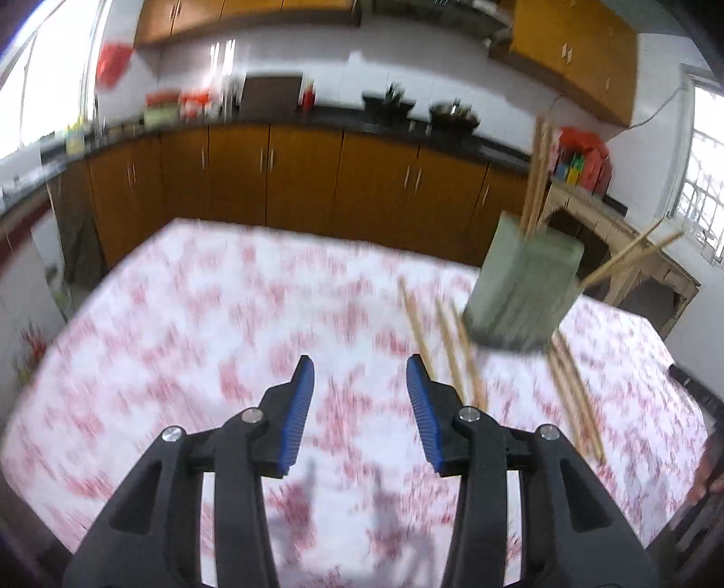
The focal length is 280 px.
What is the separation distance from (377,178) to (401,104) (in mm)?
457

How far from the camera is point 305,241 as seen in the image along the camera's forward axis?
437 millimetres

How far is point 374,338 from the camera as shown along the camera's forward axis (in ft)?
0.983

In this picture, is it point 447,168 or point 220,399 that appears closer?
point 220,399

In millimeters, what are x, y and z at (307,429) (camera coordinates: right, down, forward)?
(-44, 109, 204)

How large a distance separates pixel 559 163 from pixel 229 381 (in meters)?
2.282

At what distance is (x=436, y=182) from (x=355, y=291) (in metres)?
1.197

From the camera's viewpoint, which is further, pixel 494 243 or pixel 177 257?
pixel 177 257

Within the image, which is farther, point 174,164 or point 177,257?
point 174,164

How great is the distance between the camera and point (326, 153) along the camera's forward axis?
126.2 centimetres

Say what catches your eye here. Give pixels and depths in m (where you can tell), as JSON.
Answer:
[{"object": "red-and-white floral cloth", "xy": [181, 326], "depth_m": 0.258}, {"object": "dark countertop", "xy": [344, 120]}, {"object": "beige side table", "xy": [625, 231]}]

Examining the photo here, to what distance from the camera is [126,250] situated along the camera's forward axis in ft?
3.786

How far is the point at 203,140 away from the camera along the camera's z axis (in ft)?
3.901

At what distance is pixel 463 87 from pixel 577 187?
107.6 cm

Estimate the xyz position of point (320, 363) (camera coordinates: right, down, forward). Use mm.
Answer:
(-40, 66, 260)

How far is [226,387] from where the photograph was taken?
0.711 ft

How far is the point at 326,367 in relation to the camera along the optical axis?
258mm

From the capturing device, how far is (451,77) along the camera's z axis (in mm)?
1363
